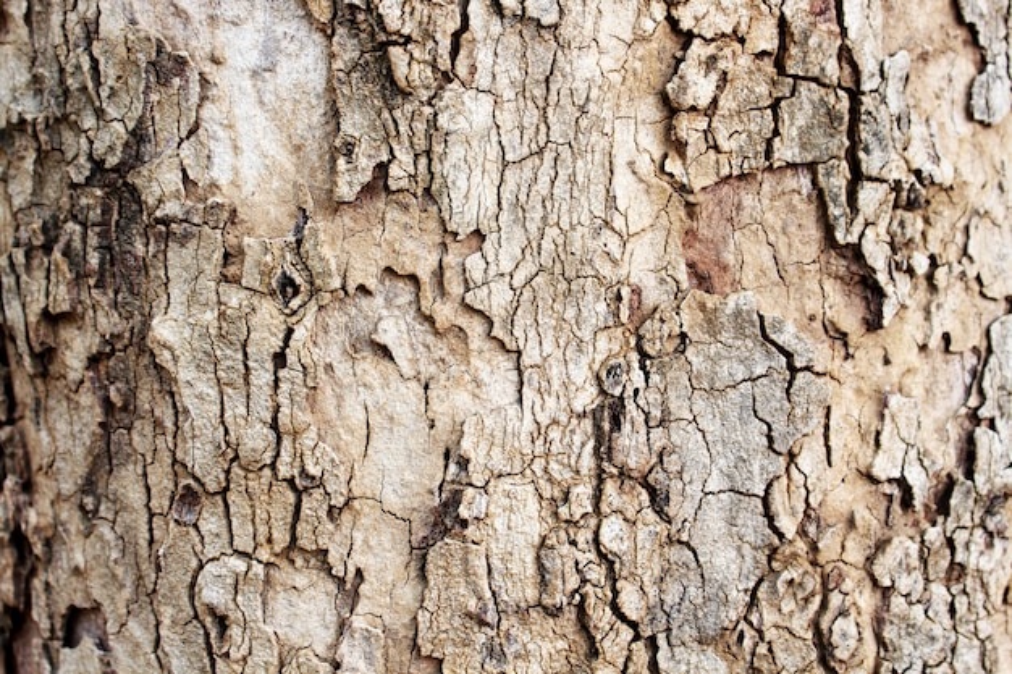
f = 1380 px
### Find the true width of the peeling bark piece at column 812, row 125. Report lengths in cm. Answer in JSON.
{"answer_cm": 2.4}

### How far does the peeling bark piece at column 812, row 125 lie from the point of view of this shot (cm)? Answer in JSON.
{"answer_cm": 43.1}

